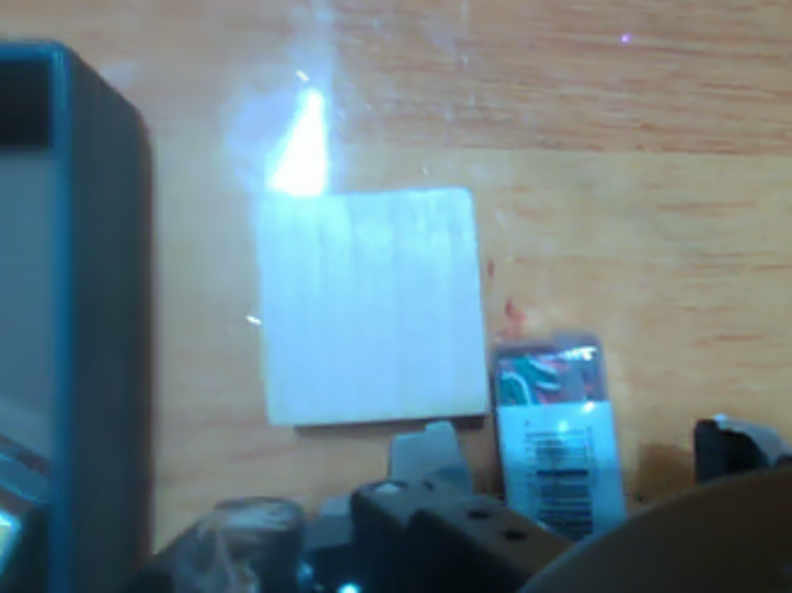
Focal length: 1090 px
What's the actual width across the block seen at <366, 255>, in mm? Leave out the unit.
48
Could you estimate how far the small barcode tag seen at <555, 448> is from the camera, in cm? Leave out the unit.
23.5
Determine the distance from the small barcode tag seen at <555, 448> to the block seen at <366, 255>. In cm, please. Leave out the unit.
5.8
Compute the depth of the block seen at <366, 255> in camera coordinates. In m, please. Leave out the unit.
0.239
